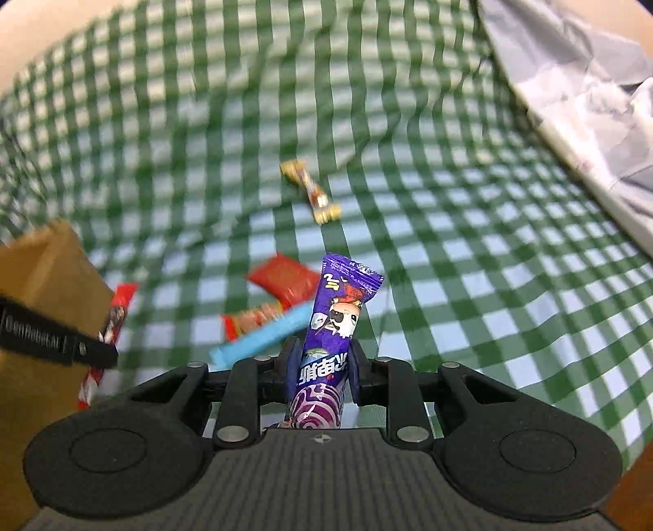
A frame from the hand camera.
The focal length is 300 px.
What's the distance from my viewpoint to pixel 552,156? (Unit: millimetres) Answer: 491mm from the camera.
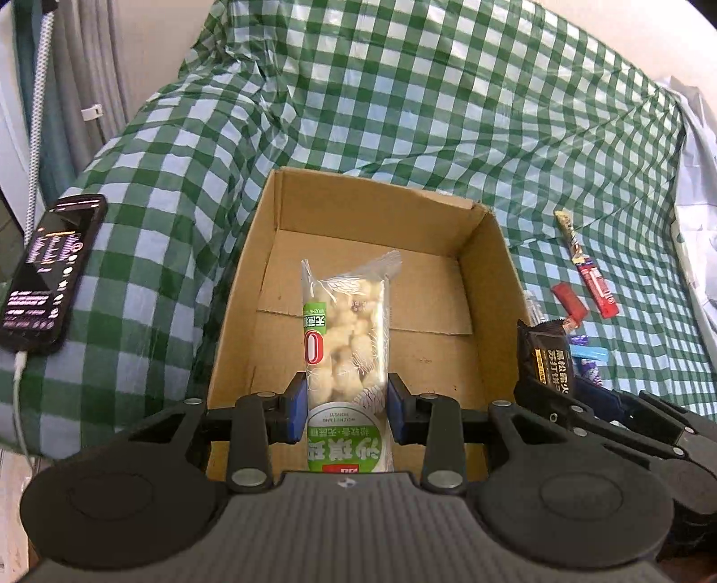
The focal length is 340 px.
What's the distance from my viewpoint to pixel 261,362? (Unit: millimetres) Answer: 330mm from the camera.
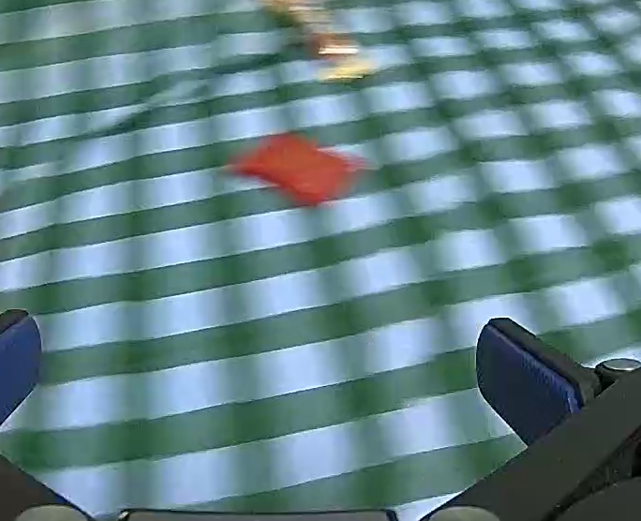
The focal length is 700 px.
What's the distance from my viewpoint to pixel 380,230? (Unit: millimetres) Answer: 444mm from the camera.
